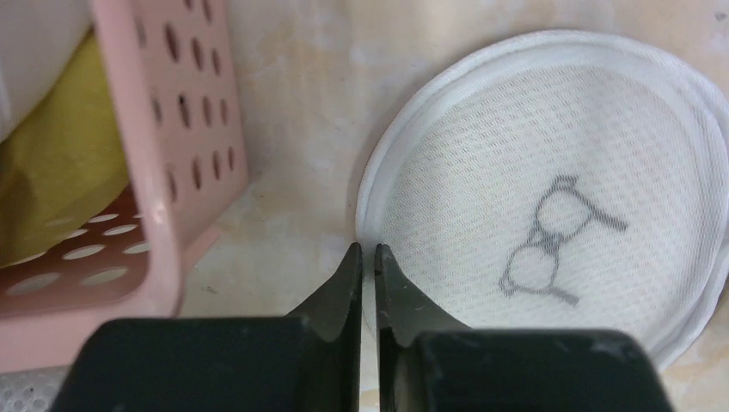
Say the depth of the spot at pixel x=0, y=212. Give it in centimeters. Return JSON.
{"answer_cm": 7.4}
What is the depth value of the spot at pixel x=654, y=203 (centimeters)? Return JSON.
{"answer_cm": 15.2}
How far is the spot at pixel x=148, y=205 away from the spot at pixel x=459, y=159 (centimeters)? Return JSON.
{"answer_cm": 11.1}
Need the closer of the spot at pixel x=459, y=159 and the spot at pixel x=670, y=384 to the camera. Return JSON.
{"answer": "spot at pixel x=459, y=159"}
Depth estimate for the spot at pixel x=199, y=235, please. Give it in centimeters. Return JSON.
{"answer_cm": 9.2}
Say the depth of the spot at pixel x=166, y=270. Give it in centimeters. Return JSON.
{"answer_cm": 6.6}
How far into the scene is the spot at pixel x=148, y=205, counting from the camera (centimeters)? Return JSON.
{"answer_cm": 6.3}
